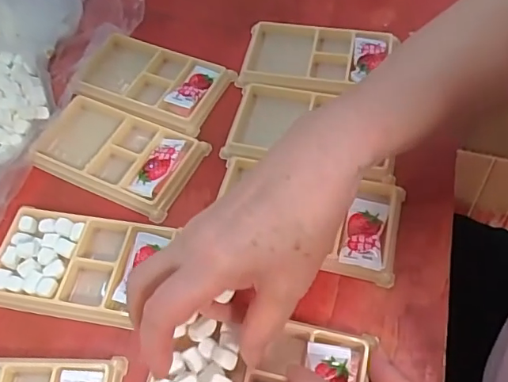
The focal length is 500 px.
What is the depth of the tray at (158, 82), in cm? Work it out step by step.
Opposite edges: (87, 61), (213, 108)
True span ≈ 12.2 cm
Apparent span = √((213 - 87)² + (108 - 61)²) = 134 px
Distance = focal length · true span / apparent span = 500 · 12.2 / 134 = 45.5 cm
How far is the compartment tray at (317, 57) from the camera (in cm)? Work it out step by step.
Opposite edges: (250, 29), (400, 42)
True span ≈ 13.6 cm
Apparent span = √((400 - 250)² + (42 - 29)²) = 151 px
Distance = focal length · true span / apparent span = 500 · 13.6 / 151 = 45.0 cm
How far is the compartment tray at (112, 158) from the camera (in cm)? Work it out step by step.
Opposite edges: (52, 122), (185, 185)
True span ≈ 12.2 cm
Apparent span = √((185 - 52)² + (185 - 122)²) = 147 px
Distance = focal length · true span / apparent span = 500 · 12.2 / 147 = 41.5 cm
